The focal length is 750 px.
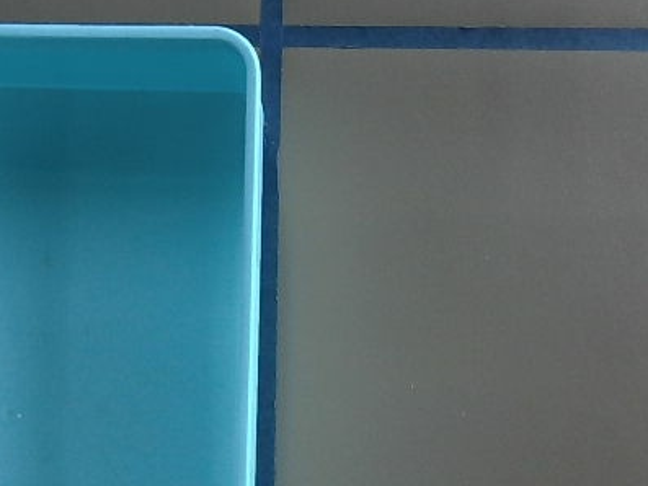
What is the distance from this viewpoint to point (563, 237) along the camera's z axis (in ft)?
1.160

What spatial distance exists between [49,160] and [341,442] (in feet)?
0.625

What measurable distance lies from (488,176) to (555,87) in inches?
2.05

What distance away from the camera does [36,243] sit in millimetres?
353

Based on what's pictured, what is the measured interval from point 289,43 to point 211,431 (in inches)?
7.30

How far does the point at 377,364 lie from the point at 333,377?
0.071ft

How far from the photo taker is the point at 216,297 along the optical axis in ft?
1.165

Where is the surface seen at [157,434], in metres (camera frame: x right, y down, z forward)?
(-0.078, 0.090, 0.360)

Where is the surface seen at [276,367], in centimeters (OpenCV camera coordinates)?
(-2.2, 5.9, 36.0)

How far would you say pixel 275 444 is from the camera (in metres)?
0.363

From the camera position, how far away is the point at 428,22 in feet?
1.134

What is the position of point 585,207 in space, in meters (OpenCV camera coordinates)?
(0.122, -0.016, 0.352)

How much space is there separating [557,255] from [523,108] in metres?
0.071

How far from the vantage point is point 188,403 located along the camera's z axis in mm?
359

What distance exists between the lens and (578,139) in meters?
0.349

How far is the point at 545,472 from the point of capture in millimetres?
363

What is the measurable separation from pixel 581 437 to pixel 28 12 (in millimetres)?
328

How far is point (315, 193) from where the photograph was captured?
0.353 m
